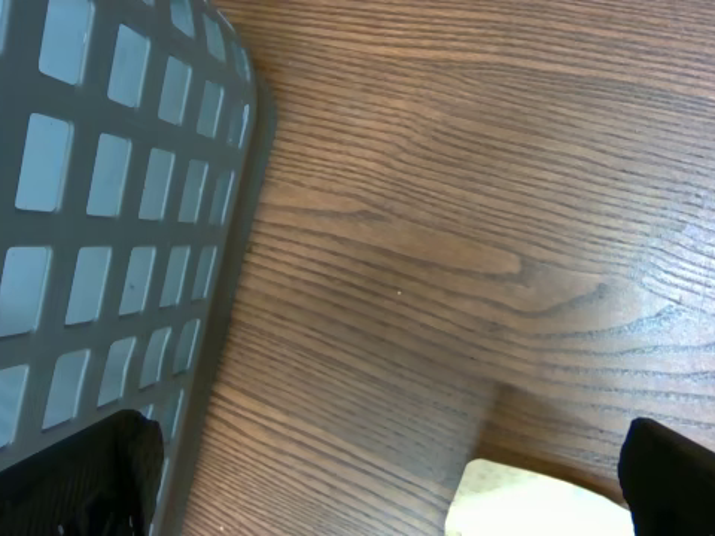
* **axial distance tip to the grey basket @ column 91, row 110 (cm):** 7.4
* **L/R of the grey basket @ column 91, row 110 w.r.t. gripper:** left
